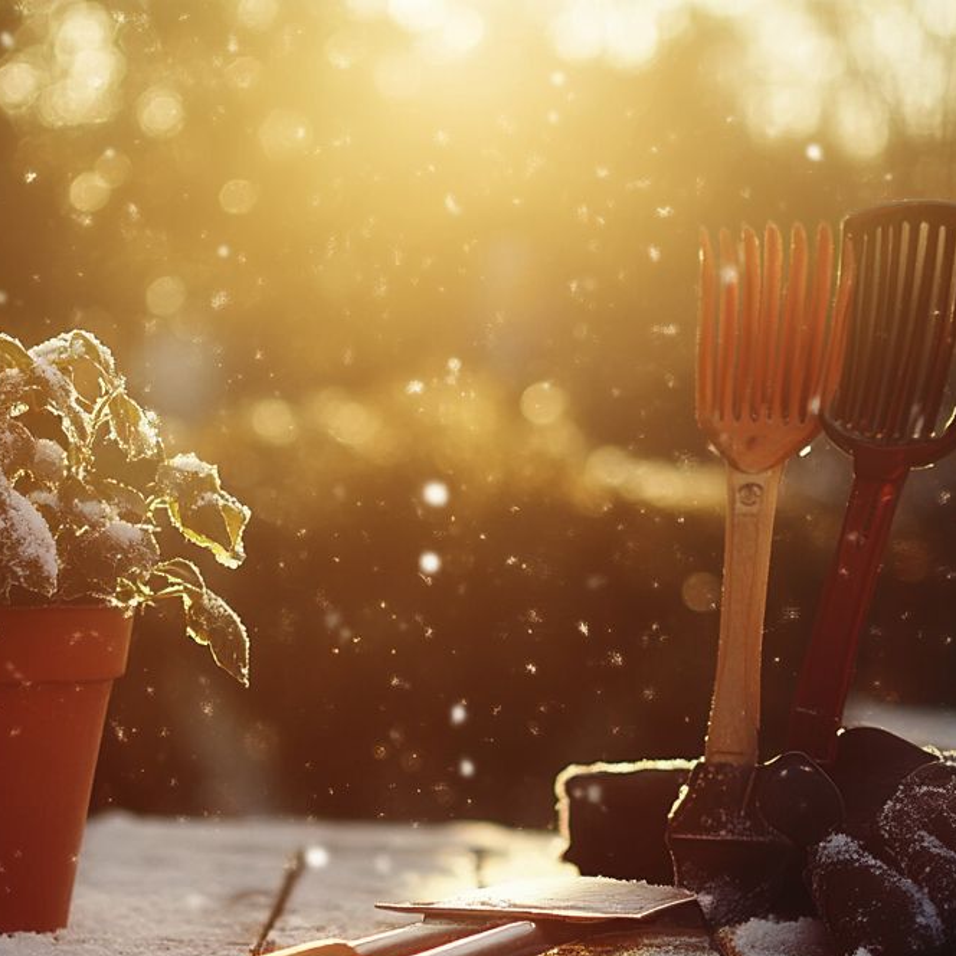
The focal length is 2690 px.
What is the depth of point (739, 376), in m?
1.020
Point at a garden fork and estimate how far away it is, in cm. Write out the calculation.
Position in the image: (752, 448)
Edges: (720, 922), (773, 223)
Size in the image = sqrt((773 - 720)^2 + (922 - 223)^2) = 701 px
Real size: about 26.5 cm
Distance = focal length * real size / size in the image = 2690 * 26.5 / 701 = 101.7 cm
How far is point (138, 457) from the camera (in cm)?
102.9
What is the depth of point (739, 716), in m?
1.015
